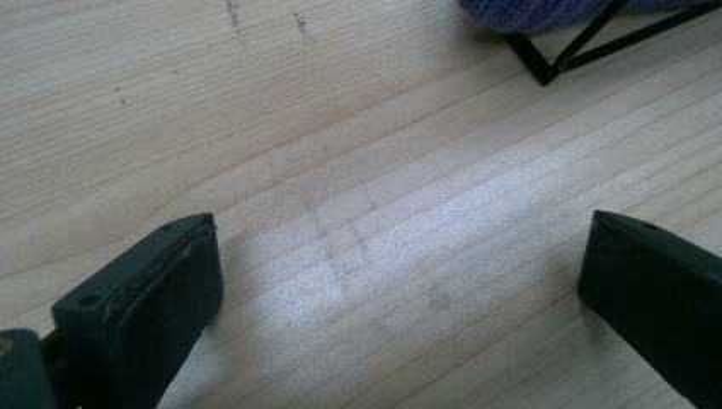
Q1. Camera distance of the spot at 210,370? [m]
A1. It's 0.092 m away.

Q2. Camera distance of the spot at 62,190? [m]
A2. It's 0.110 m away.

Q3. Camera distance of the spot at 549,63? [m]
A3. It's 0.119 m away.

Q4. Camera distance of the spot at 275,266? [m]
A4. It's 0.101 m away.

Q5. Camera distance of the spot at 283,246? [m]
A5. It's 0.103 m away.

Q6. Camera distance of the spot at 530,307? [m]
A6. It's 0.096 m away.

